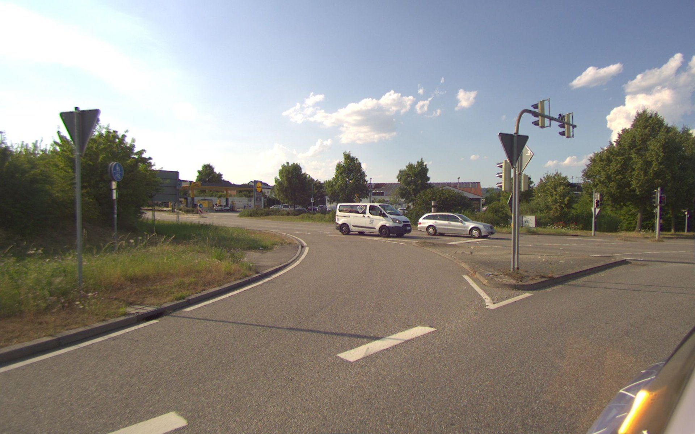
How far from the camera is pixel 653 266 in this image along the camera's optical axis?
10.2 meters

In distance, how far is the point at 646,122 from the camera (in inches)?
1132

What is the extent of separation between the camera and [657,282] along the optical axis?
7801mm

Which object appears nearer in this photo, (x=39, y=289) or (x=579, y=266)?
(x=39, y=289)

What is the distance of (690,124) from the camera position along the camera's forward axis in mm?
31275

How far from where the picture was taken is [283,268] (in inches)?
386

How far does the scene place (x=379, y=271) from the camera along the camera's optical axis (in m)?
9.05

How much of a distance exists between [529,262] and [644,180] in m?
25.1

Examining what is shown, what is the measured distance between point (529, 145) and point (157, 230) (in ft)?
67.8

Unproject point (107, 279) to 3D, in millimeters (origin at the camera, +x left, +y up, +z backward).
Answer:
(4254, -1150, -6495)

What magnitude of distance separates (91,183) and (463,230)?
2005cm

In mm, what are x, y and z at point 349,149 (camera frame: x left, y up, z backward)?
(-1026, 8992, -53327)

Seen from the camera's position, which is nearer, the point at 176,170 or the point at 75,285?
the point at 75,285

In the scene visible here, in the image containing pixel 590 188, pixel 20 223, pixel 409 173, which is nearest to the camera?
pixel 20 223

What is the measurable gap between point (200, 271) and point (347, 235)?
1321cm

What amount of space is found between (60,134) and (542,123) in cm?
2239

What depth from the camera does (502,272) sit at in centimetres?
801

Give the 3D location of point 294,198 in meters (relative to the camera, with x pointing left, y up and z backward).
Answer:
(7.41, 2.08, -54.71)

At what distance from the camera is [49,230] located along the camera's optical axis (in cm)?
1340

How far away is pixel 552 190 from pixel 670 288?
114ft

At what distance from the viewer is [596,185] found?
30189mm

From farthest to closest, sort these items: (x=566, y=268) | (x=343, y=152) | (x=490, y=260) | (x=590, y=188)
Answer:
(x=343, y=152)
(x=590, y=188)
(x=490, y=260)
(x=566, y=268)

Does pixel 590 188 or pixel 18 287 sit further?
pixel 590 188
